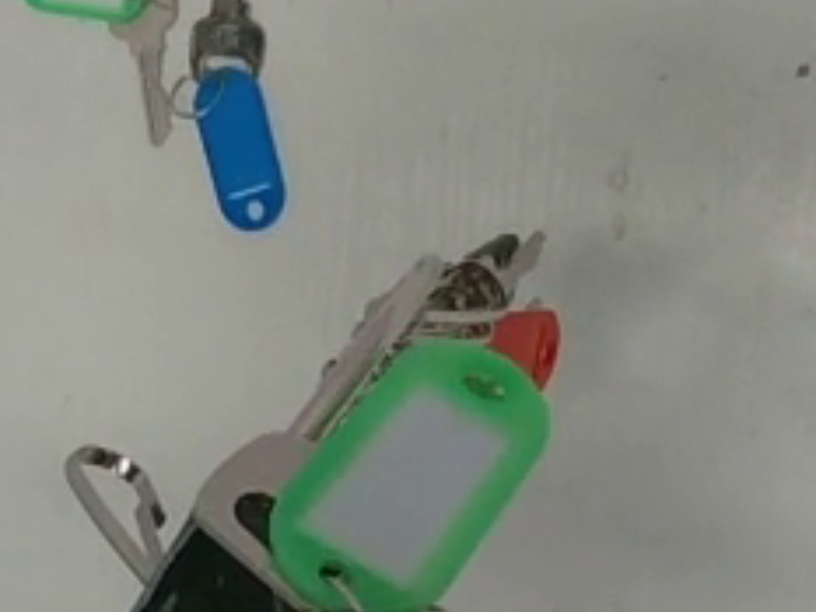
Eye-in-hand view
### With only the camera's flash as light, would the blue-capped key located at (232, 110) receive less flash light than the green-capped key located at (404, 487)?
Yes.

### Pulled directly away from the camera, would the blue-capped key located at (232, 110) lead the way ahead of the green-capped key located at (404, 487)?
Yes.

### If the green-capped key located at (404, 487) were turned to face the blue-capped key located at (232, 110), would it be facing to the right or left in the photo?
Left.

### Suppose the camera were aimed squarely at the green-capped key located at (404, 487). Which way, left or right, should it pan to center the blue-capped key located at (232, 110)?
Left.

